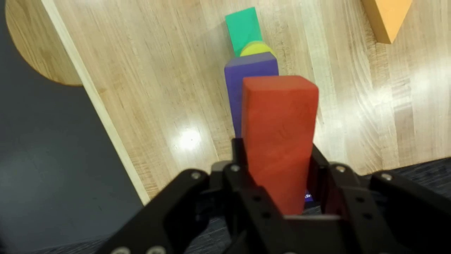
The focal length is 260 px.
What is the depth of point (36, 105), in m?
1.587
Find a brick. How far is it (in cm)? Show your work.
Pixel: (280, 123)
Endpoints: (244, 144), (312, 145)
Span in pixels = √((312 - 244)² + (145 - 144)²) = 68 px
Real span ≈ 3.7 cm
Depth = focal length · real span / span in pixels = 260 · 3.7 / 68 = 14.1 cm
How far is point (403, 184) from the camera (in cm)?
11.2
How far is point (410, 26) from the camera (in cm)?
36.2
